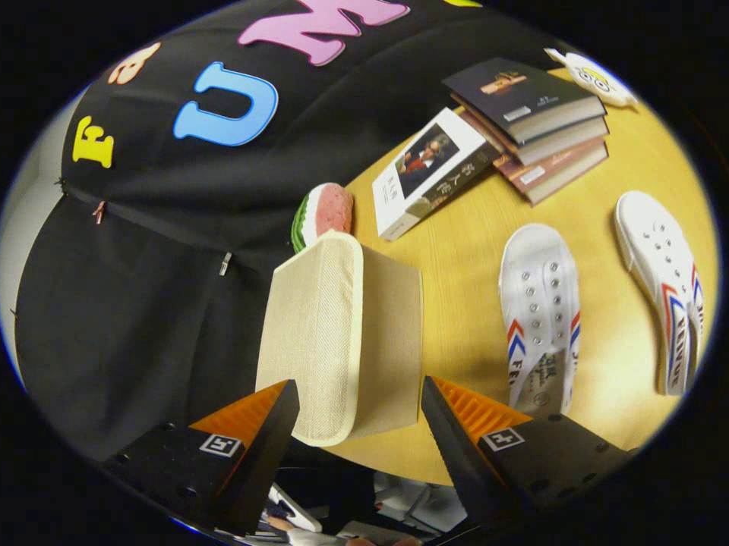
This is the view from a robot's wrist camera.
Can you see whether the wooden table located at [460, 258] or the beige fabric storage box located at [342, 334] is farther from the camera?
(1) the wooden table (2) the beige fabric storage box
1
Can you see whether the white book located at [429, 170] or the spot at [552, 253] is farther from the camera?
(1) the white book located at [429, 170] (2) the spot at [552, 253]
1
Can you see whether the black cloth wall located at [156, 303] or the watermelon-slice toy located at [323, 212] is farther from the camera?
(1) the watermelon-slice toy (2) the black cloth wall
2
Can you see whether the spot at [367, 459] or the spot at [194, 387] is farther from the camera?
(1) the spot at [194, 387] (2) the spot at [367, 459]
1
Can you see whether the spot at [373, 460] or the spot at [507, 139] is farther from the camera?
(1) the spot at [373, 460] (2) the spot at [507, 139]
1
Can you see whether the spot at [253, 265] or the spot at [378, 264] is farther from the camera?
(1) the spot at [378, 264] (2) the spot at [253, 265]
2
